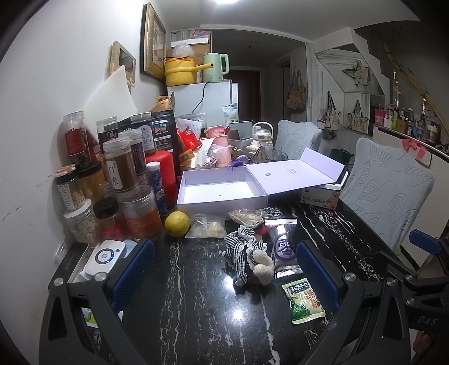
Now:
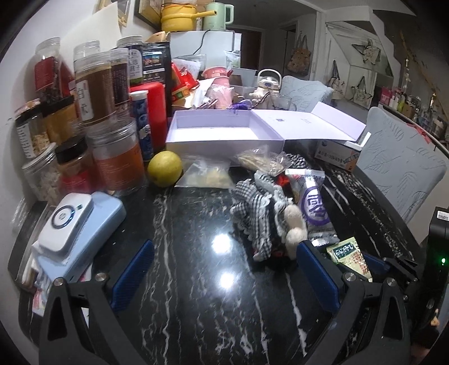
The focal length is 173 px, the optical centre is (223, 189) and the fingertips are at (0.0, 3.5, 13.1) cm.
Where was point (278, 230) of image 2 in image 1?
[250, 266]
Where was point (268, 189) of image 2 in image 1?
[245, 239]
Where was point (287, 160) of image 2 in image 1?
[267, 213]
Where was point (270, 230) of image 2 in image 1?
[245, 266]
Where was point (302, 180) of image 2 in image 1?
[275, 228]
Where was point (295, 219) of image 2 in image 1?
[260, 259]
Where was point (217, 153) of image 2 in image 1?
[215, 210]
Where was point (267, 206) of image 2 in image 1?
[242, 250]
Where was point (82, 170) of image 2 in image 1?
[116, 224]
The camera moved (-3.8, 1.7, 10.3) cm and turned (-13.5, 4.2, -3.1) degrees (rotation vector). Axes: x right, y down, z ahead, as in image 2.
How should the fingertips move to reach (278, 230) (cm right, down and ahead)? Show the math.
Same point in image 1: (250, 266)
Lens distortion: small
Corrected for the turn = (250, 266) rotated by (13.5, -4.2, 3.1) degrees = (233, 222)
Shift in x = 233 - 278 = -45 px
Pixels from centre = 233 - 223 = 10 px
Depth = (focal length * move right - pixels from centre * move ahead) / shift = (173 * (-3.8) - 10 * 10.3) / (-45) = (-657.4 - 103) / (-45) = -760.4 / (-45) = 16.9 cm
Right of the camera: about 5.7 cm
Down from the camera: about 4.2 cm
From the fingertips = (right, down, depth) - fingertips = (5.7, 4.2, 16.9) - (0.0, 3.5, 13.1) = (5.7, 0.7, 3.8) cm
Between the fingers? no
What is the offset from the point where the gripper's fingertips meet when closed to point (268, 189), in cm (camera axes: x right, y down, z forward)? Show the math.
Same point in image 1: (245, 239)
Lens distortion: small
Corrected for the turn = (245, 239) rotated by (13.5, -4.2, 3.1) degrees = (230, 197)
Shift in x = 230 - 268 = -38 px
Pixels from centre = 230 - 223 = 7 px
Depth = (focal length * move right - pixels from centre * move ahead) / shift = (173 * (-3.8) - 7 * 10.3) / (-38) = (-657.4 - 72.1) / (-38) = -729.5 / (-38) = 19.2 cm
Right of the camera = (x - centre x) * depth / focal length = (268 - 223) * 19.2 / 173 = 5.0 cm
Down from the camera = (y - centre y) * depth / focal length = (189 - 189) * 19.2 / 173 = 0.0 cm
From the fingertips = (right, down, depth) - fingertips = (5.0, 0.0, 19.2) - (0.0, 3.5, 13.1) = (5.0, -3.5, 6.1) cm
Between the fingers? no
